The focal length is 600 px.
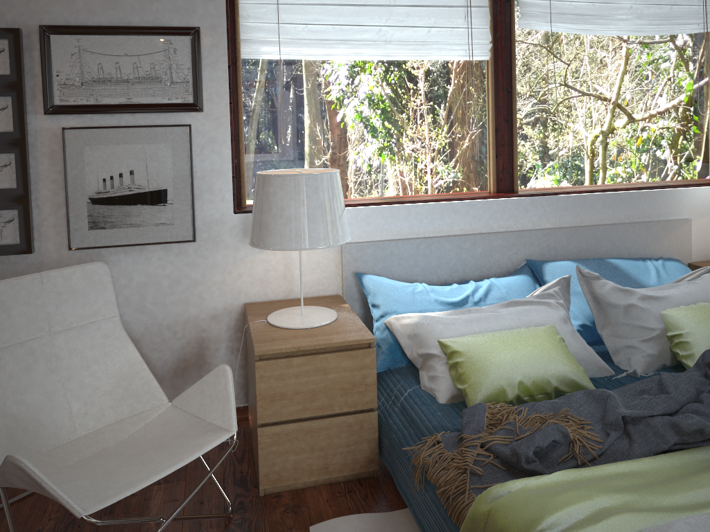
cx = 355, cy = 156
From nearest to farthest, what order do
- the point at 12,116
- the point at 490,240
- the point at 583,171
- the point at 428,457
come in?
the point at 428,457 → the point at 12,116 → the point at 490,240 → the point at 583,171

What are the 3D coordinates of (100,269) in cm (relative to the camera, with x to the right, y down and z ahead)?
(-94, 42, 223)

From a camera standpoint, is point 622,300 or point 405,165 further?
point 405,165

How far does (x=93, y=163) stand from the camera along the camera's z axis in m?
2.47

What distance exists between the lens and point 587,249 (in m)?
3.02

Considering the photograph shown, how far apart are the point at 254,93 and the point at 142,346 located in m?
1.20

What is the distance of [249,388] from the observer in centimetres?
247

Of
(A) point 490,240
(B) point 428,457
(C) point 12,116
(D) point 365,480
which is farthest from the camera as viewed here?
(A) point 490,240

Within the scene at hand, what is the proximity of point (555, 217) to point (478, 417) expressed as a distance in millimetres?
1422

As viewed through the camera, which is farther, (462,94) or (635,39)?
(635,39)

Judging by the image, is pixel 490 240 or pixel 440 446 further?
pixel 490 240

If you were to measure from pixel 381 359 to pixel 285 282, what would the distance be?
0.57 meters

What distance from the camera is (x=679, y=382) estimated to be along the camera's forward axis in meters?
1.87

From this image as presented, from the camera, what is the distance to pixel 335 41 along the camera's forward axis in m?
2.83

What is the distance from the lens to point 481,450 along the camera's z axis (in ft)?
5.63

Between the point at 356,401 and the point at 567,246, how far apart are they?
4.64 ft

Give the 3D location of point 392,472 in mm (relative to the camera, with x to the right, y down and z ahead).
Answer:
(127, 1087, 2077)

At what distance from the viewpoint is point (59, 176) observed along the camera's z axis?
8.14 feet

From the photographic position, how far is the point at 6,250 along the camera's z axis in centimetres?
240

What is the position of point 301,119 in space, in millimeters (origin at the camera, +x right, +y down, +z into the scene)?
(-249, -173, 2845)

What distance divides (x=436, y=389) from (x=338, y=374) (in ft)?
1.16

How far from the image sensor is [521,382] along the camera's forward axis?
6.65 ft

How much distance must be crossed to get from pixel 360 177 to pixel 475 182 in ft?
1.97
